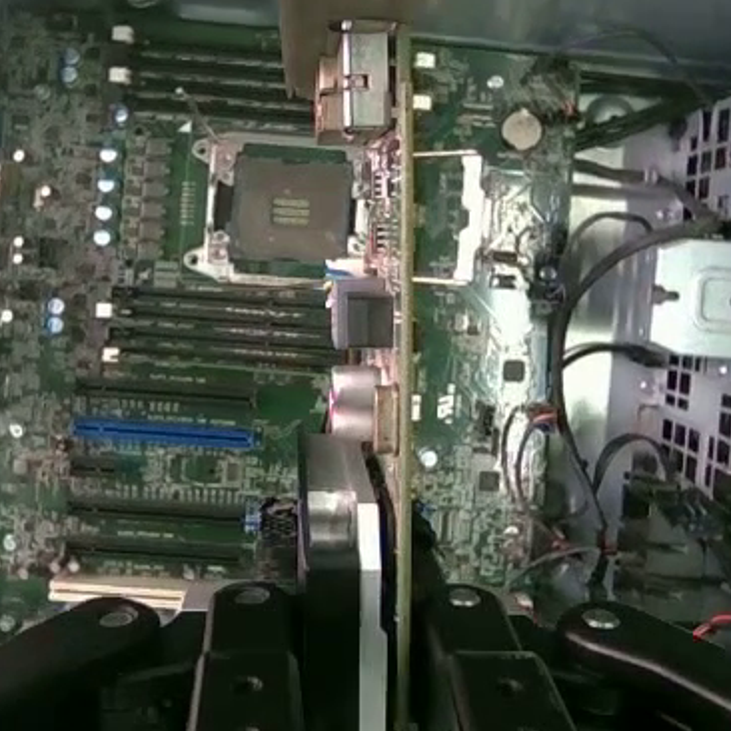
**Is the processor chip's width bigger than 3 cm?**
yes

**distance from camera to the processor chip? Report lengths in centimetres.**
39.4

**How far away does the green motherboard @ (174, 230) sit from the point where this was shot? Report lengths in centimetres.**
39.4

**Between the green motherboard @ (174, 230) and the processor chip @ (290, 216), how far is it? Report lengths in centimetres.**
5.8

